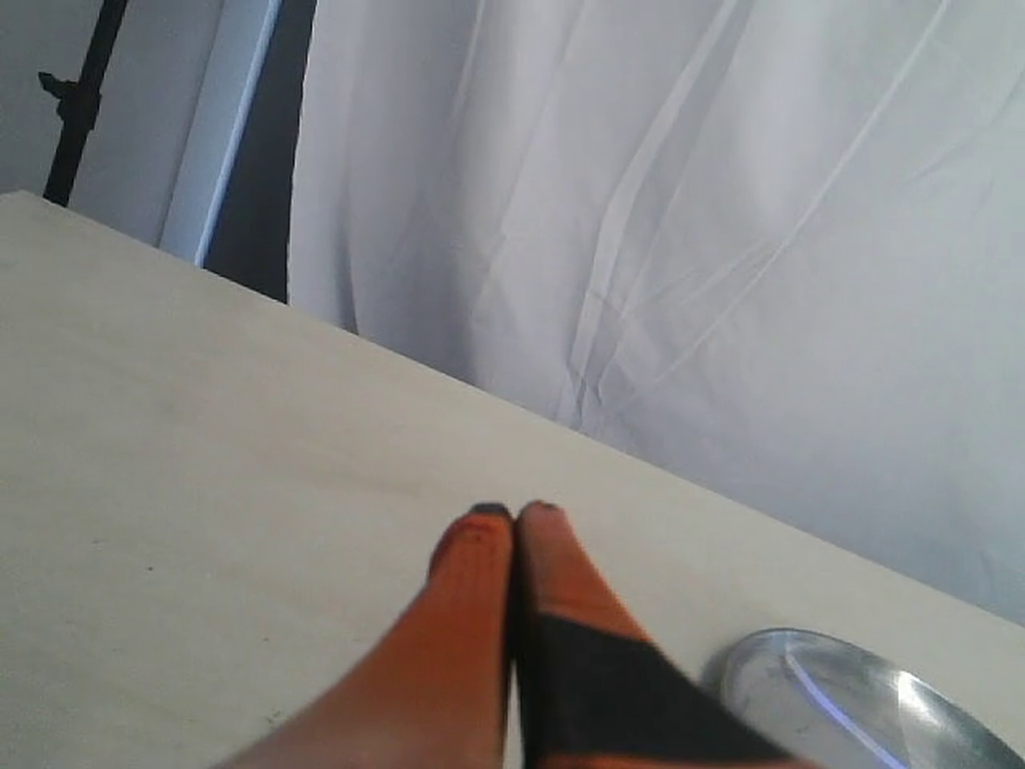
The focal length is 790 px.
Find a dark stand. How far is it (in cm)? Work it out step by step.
Location: (79, 95)
Edge pixels: (46, 90), (98, 104)
Size in the image = √((98 - 46)² + (104 - 90)²) = 54 px
True size ≈ 5.7 cm
Depth = focal length · true size / size in the image = 790 · 5.7 / 54 = 83.4 cm
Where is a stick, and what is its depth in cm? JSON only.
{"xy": [844, 724], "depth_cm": 50.4}
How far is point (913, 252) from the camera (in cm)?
81.2
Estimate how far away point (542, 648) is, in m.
0.08
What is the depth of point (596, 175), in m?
0.81
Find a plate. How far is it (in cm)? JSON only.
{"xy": [767, 680], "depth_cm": 50.9}
